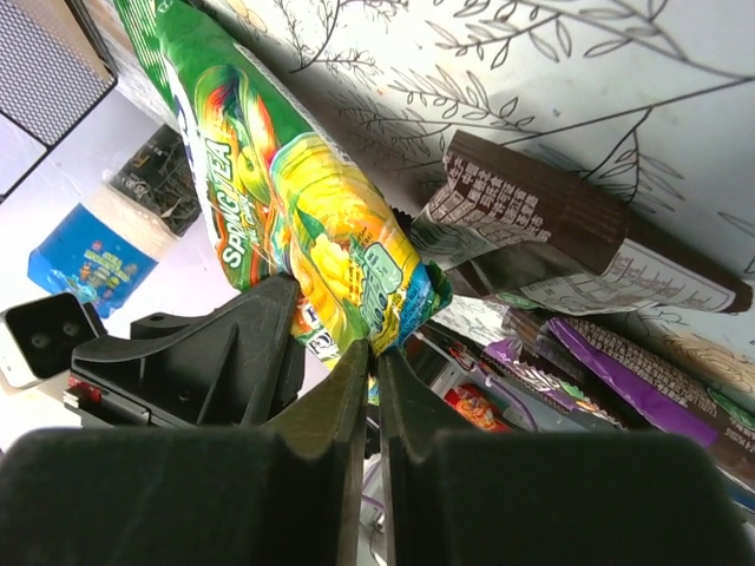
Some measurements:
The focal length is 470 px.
If a robot asked for the rightmost of the small purple packet located at (675, 401) and the brown packet located at (520, 232) picked the small purple packet located at (675, 401), did it make a mistake? no
After a vertical flip of this frame, where would the small purple packet located at (675, 401) appear: right or left? right
Sliding the brown packet located at (520, 232) straight sideways out of the frame, which way is the longer trip, left or right? left
